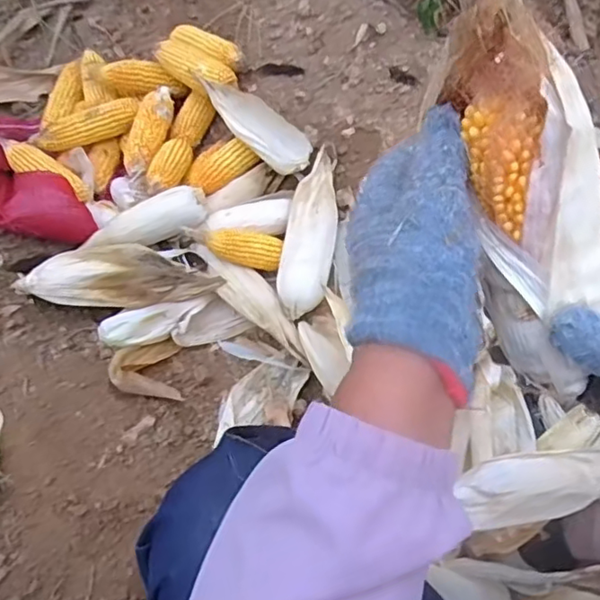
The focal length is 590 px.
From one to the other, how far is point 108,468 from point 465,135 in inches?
24.76

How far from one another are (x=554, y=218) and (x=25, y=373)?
728mm

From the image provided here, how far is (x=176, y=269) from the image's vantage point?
2.740 feet

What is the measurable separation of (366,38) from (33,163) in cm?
57.8

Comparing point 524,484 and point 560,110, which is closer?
point 560,110

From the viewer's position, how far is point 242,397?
2.761 ft

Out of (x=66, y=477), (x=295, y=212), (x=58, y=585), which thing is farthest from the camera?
(x=295, y=212)

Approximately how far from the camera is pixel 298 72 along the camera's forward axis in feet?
3.226

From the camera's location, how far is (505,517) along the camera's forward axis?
588mm

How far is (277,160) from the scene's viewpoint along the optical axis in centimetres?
87.7

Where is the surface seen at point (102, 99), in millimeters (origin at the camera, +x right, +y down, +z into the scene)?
(-345, -351, 1025)

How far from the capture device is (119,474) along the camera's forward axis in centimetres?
73.9

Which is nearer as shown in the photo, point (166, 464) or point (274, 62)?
point (166, 464)

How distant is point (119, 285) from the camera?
0.815 metres

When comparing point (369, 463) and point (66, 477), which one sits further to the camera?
point (66, 477)

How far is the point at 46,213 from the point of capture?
2.872ft

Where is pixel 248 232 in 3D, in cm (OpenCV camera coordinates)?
(-7.7, -10.1, 87.3)

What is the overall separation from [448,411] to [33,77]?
1172 mm

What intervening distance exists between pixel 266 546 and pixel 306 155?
0.713 meters

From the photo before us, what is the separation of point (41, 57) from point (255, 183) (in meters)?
0.626

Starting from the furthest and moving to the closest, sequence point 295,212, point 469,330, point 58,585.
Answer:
1. point 295,212
2. point 58,585
3. point 469,330

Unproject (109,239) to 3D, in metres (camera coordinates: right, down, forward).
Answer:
(-0.280, -0.089, 0.858)

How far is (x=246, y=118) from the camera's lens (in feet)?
2.928
